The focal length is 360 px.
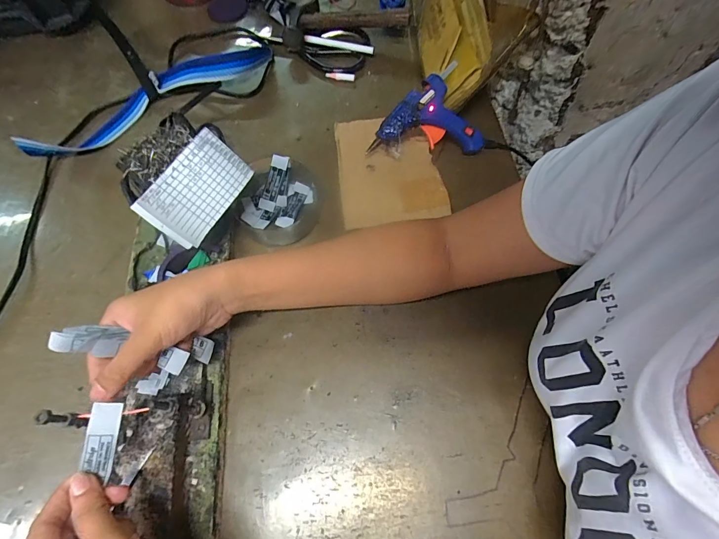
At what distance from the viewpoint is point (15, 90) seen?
547 millimetres

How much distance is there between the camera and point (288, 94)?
1.730 ft

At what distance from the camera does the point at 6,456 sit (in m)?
0.34

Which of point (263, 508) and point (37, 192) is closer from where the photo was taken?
point (263, 508)

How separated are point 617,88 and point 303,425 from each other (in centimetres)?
52.5

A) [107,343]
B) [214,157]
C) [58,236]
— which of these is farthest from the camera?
[58,236]

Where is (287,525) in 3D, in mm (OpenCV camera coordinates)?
(-61, 219, 308)

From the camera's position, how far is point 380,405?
1.143 feet

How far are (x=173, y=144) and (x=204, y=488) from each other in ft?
1.01

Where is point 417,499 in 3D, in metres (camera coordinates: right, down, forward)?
(0.051, 0.201, 0.315)

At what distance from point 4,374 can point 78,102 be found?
0.39m

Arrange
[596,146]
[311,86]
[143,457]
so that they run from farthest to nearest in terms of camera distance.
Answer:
[311,86] > [143,457] > [596,146]

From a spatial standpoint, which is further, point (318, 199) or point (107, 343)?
point (318, 199)

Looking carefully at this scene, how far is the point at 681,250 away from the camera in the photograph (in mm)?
184

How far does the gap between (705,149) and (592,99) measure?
0.34 m

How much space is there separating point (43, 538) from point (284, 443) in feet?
0.56

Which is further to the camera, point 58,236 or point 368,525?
point 58,236

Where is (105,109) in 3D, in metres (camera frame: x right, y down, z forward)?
(-0.372, -0.235, 0.529)

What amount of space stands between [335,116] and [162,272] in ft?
0.98

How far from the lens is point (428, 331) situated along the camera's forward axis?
0.38 meters

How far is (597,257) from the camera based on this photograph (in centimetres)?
23.6

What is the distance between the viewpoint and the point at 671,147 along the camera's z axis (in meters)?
0.18

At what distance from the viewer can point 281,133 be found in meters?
0.50
